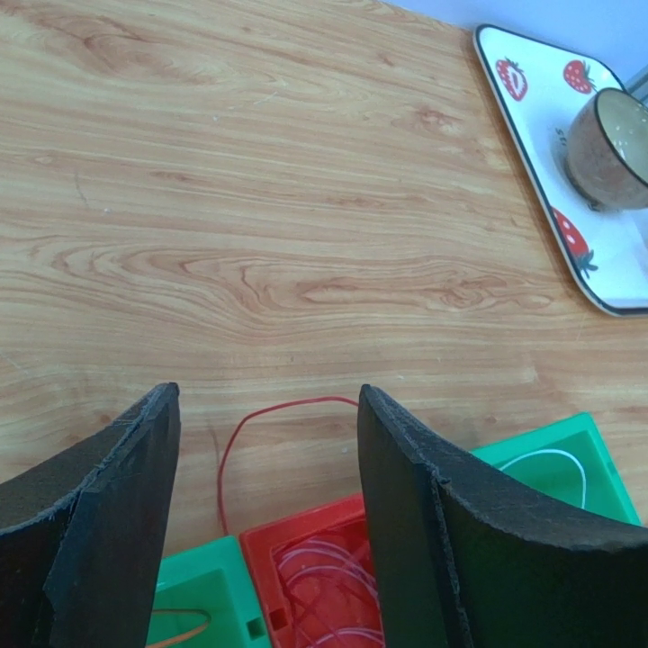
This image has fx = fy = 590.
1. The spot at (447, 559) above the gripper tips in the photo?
No.
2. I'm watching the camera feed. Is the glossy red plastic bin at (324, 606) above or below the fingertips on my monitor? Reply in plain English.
The glossy red plastic bin at (324, 606) appears below the fingertips in the picture.
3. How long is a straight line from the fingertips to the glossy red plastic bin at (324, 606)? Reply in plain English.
Close to 8.3 inches.
